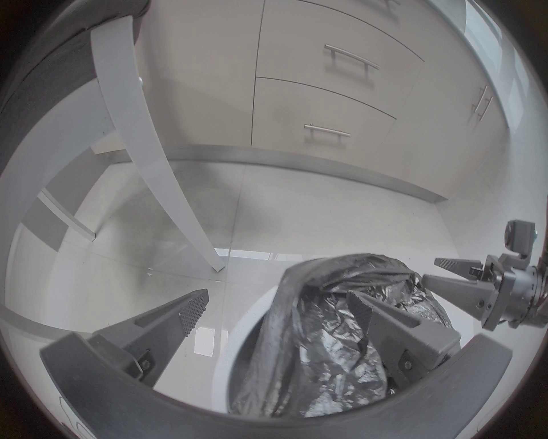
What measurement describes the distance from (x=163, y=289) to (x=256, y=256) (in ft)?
0.853

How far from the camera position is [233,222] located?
1.420 feet

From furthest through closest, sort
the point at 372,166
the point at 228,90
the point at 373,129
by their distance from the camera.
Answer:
1. the point at 372,166
2. the point at 373,129
3. the point at 228,90

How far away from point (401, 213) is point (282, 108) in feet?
2.302

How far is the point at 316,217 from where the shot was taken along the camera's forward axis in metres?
0.489

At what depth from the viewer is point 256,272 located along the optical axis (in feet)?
1.189

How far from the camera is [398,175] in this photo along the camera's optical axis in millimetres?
522

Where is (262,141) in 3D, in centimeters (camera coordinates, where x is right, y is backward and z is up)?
(-3.8, -45.7, 26.1)

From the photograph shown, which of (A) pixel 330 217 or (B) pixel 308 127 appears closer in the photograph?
(B) pixel 308 127

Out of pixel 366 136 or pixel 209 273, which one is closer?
pixel 209 273

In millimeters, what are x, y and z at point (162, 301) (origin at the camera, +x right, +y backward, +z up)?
(-272, -279, -200)

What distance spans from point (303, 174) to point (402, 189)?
60.4cm

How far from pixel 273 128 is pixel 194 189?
33.9 cm

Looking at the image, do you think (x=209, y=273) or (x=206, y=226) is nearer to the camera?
(x=209, y=273)

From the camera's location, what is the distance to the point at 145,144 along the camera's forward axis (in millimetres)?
76

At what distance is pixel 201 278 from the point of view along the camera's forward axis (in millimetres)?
332

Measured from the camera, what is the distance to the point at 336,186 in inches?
23.55

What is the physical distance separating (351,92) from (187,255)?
639 mm

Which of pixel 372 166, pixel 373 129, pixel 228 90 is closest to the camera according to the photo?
pixel 228 90

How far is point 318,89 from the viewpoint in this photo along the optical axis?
30.7cm

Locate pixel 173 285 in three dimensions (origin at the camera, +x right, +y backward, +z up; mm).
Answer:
(-251, -308, -163)

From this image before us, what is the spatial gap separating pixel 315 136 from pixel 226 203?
36.5 cm

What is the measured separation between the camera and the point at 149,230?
372 mm
